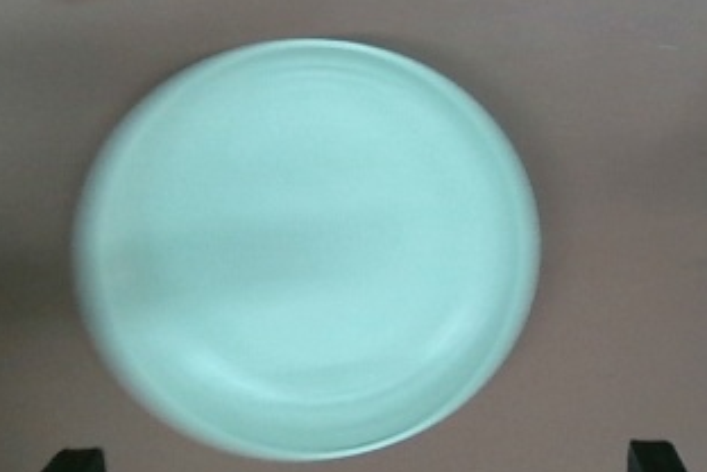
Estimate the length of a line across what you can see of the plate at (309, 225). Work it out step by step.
Actual size ≈ 20.2 cm
Edges: (307, 39), (307, 459)
Size in the image = 459 - 39 = 420 px
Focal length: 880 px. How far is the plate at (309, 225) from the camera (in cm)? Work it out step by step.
Distance = focal length · actual size / size in the image = 880 · 20.2 / 420 = 42.3 cm
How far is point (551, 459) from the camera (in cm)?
46.1
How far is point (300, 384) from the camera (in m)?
0.42
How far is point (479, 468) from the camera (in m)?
0.46
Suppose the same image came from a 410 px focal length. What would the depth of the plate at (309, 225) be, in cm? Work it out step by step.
Distance = focal length · actual size / size in the image = 410 · 20.2 / 420 = 19.7 cm
